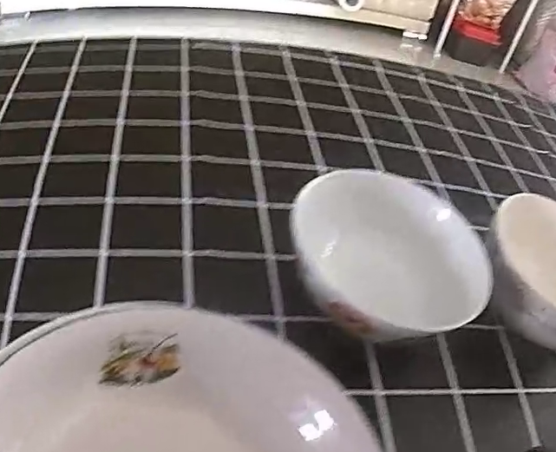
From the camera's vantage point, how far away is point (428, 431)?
26.0 cm

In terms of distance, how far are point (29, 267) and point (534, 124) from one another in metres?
0.546

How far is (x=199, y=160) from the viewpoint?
37.8cm

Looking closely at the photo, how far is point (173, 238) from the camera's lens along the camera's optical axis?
32.0 cm

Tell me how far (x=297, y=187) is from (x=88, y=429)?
0.747 feet

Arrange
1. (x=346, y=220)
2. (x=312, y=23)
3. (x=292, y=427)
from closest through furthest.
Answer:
(x=292, y=427)
(x=346, y=220)
(x=312, y=23)

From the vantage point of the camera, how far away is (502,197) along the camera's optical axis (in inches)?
17.20

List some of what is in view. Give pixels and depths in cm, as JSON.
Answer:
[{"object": "checked table", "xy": [38, 199], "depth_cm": 32.4}, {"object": "white teddy-bear plate", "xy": [177, 450], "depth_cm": 20.8}, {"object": "wide white bowl", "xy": [390, 265], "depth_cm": 31.4}]

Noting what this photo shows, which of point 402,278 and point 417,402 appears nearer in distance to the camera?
point 417,402

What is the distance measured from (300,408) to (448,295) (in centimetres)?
12.1

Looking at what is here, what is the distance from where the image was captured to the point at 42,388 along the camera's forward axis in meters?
0.200

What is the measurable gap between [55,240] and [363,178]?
186mm

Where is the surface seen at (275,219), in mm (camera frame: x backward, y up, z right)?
(-349, 4, -2)

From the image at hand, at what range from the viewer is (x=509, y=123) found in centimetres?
54.8

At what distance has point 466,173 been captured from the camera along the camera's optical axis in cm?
44.7

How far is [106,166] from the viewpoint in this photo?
35.8cm

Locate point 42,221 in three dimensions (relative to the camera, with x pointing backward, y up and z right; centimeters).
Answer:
(-31.1, 0.8, -14.5)

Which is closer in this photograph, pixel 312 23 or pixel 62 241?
pixel 62 241
